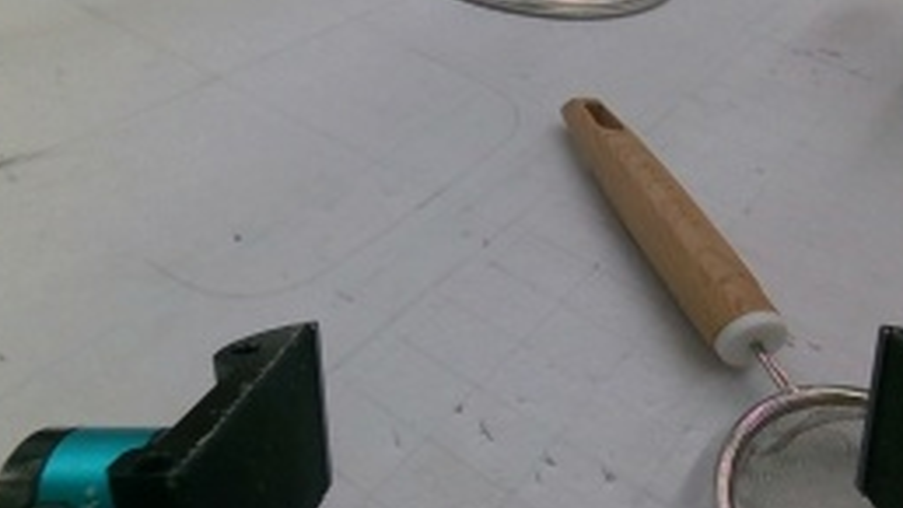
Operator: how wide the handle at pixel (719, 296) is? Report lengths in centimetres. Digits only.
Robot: 2.0
